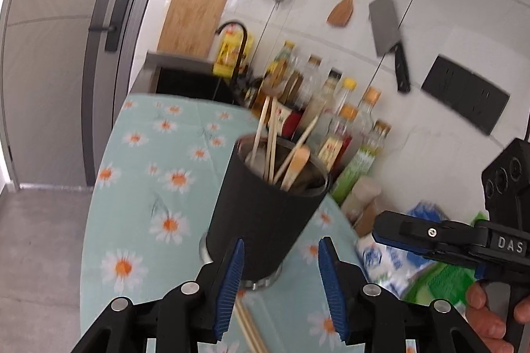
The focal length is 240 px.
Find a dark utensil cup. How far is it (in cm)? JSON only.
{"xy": [254, 211], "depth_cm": 21.9}
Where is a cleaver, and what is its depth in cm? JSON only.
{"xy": [382, 12], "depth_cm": 45.1}
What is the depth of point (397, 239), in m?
0.14
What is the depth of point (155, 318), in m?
0.07
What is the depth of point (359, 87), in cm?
54.9
